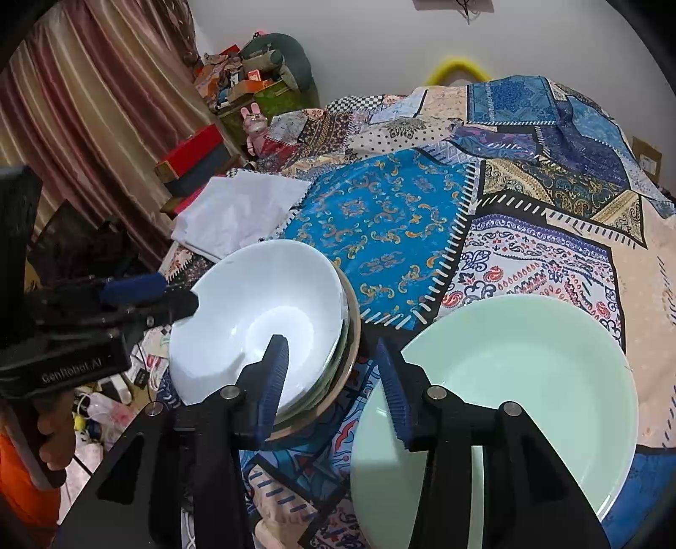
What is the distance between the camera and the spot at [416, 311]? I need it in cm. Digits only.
19.4
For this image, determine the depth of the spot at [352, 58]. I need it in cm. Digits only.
112.1
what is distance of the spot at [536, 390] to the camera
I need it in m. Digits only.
0.113
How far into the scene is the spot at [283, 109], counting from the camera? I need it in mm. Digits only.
1287
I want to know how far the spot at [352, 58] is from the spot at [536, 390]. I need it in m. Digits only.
1.704
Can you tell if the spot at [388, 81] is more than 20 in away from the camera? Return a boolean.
True
